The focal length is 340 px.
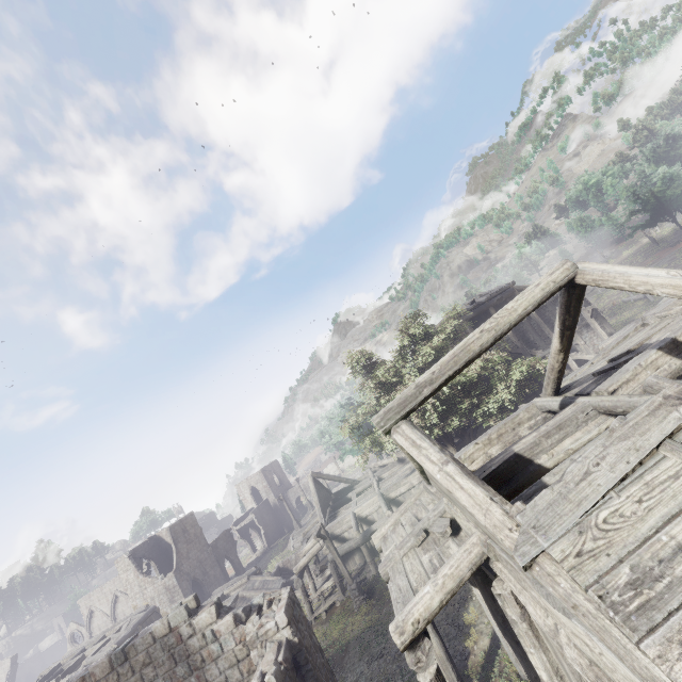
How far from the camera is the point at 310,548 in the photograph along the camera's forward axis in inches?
923

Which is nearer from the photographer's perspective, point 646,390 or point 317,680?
point 646,390

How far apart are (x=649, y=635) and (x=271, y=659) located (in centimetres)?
969

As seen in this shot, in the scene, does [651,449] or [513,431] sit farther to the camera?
[513,431]

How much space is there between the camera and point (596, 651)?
3.39 m

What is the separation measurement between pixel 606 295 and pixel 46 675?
72.7 metres

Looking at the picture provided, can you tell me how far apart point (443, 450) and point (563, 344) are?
5017 mm

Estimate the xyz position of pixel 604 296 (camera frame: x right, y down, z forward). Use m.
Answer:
(37.39, -6.27, 48.34)

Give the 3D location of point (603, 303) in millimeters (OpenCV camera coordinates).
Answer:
(34544, -4975, 44844)

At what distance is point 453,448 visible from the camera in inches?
792

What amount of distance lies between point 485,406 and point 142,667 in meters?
16.3

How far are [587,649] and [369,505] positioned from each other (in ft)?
70.6

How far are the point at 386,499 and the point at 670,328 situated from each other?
738 inches

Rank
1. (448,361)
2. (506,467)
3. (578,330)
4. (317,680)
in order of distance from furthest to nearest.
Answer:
(578,330) → (317,680) → (506,467) → (448,361)

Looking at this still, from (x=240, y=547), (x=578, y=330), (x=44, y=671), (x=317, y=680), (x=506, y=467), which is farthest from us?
(x=240, y=547)

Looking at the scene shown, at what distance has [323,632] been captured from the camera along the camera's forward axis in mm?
18781

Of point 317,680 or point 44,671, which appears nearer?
point 317,680

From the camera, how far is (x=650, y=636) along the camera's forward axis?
2777 millimetres

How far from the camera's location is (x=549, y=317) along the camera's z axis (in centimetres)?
2714

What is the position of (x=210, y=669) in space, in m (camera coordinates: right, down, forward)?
(-3.74, 9.41, 9.76)

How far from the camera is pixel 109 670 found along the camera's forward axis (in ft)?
32.0

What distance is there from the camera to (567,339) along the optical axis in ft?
27.0

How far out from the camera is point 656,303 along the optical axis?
1256 inches
